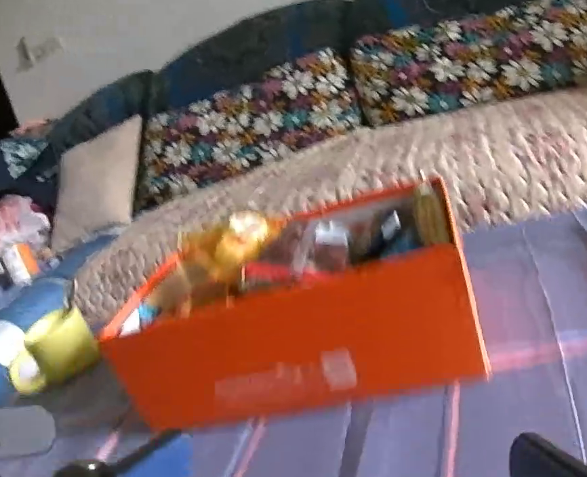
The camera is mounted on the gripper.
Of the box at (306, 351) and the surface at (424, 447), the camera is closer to the surface at (424, 447).
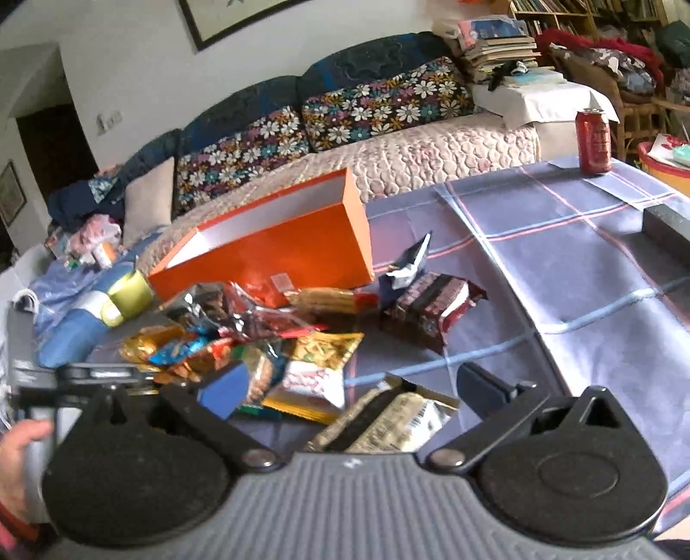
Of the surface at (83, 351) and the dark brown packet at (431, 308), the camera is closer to the dark brown packet at (431, 308).
